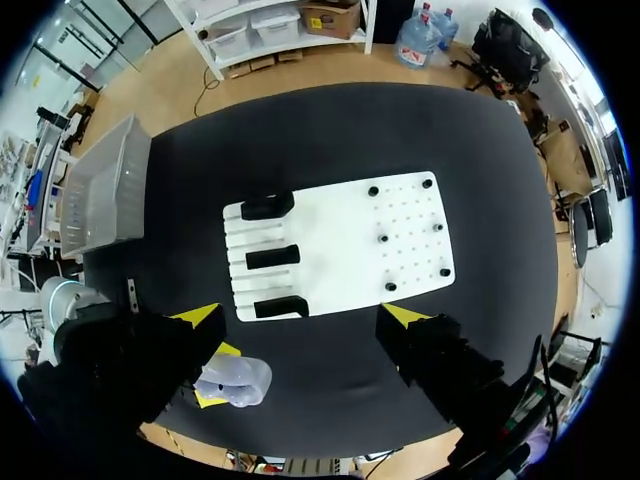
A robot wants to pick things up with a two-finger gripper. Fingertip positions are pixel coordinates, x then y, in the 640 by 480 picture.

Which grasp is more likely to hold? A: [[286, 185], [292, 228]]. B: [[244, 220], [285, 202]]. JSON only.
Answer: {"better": "A", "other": "finger_hits_object"}

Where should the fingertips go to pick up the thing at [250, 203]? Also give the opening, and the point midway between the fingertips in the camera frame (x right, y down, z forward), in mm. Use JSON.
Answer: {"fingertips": [[269, 192], [272, 228]], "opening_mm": 47, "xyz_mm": [-45, -28, 256]}

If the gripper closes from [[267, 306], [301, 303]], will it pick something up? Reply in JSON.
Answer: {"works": false, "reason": "too_narrow"}

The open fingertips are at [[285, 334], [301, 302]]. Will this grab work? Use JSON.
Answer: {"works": false, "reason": "finger_hits_object"}

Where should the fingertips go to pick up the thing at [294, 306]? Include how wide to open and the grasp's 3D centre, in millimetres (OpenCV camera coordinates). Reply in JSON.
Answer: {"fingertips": [[281, 288], [287, 321]], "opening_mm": 42, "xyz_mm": [-28, 86, 242]}

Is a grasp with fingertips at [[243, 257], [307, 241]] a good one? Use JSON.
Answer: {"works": true}

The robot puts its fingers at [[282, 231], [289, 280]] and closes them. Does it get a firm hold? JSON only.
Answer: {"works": true}

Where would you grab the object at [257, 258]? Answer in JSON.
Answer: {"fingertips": [[273, 240], [278, 274]]}

